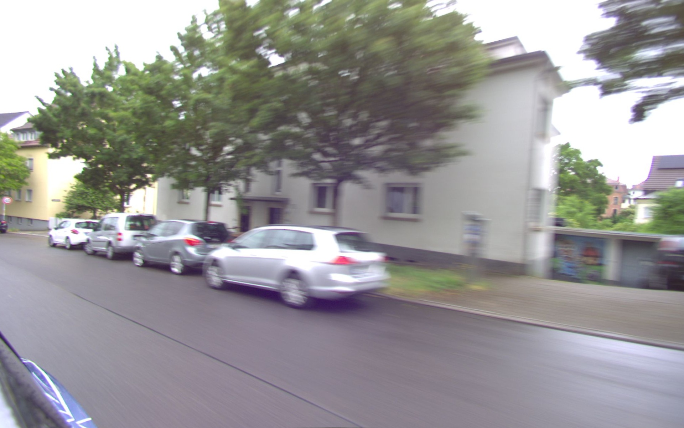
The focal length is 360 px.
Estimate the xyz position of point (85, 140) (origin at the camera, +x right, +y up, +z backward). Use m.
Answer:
(-15.73, 4.40, -22.28)

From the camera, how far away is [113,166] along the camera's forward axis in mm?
19947

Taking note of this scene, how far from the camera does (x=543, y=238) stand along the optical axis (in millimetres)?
11536

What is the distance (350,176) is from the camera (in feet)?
31.6

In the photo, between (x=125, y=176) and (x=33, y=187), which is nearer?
(x=125, y=176)

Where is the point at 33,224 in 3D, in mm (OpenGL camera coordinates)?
(-28229, -1020, -33090)

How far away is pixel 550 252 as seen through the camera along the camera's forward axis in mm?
12226

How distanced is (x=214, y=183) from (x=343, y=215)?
17.6 feet

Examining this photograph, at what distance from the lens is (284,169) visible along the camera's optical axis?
16669 mm

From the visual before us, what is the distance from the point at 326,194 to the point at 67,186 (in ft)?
99.0

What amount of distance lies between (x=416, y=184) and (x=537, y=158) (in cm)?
379

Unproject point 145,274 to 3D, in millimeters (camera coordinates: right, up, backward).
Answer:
(-5505, -1714, -10215)

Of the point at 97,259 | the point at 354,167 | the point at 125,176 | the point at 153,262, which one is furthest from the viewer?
the point at 125,176

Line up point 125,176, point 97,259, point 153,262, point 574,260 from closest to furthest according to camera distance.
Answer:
1. point 153,262
2. point 97,259
3. point 574,260
4. point 125,176

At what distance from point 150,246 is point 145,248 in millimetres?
460

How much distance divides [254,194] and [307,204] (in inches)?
152

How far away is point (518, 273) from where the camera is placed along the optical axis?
9.95 m

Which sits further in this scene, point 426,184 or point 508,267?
point 426,184

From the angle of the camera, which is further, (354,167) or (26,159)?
(26,159)

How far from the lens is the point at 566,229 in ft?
51.7

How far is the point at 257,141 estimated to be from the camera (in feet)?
42.7

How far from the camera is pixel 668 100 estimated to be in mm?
6508

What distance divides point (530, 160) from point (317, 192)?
8.67 metres
